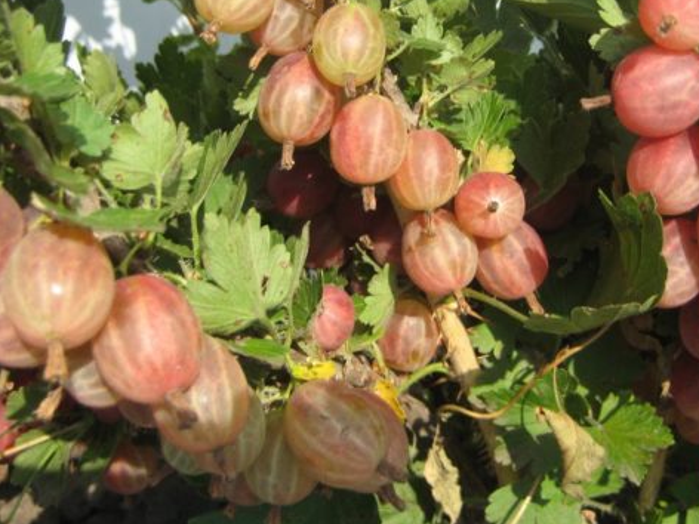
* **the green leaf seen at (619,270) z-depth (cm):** 29
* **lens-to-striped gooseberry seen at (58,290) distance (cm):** 23
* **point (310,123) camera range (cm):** 27
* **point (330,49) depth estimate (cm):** 26
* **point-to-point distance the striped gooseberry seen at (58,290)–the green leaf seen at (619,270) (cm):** 12
